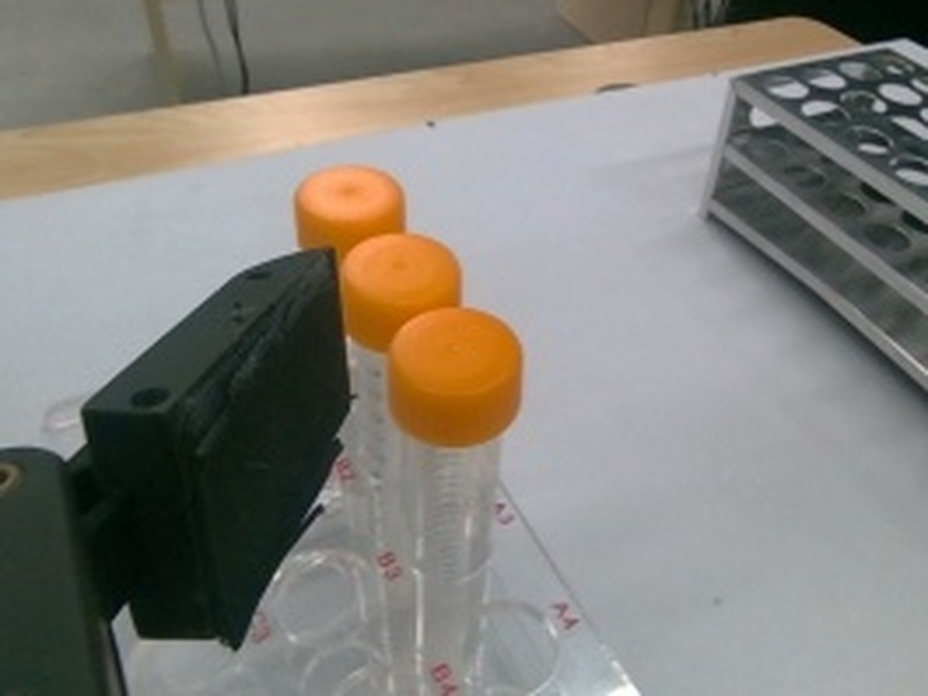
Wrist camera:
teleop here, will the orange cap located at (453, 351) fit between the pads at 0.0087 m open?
No

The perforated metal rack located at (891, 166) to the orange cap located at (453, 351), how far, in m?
0.220 m

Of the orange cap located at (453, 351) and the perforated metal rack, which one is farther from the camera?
The perforated metal rack

